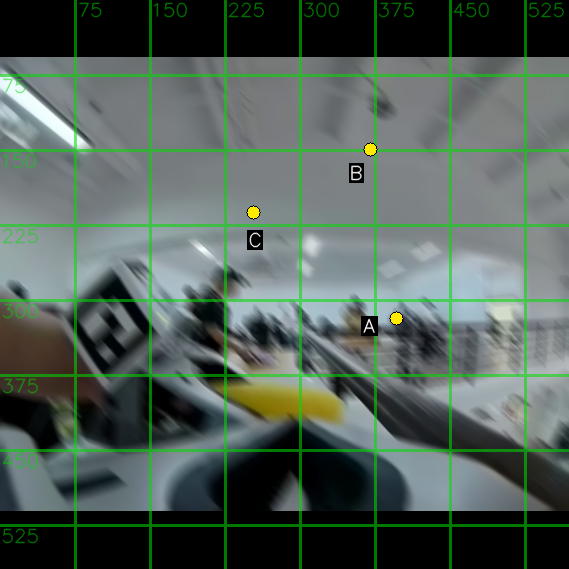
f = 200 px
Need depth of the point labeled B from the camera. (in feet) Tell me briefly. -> That's 7.7 ft.
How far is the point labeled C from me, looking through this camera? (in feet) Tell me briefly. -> Its depth is about 7.3 ft.
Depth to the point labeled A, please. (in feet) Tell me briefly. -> Roughly 15.8 ft.
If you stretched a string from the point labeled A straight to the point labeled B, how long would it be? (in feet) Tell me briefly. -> Straight line: 13.7 ft.
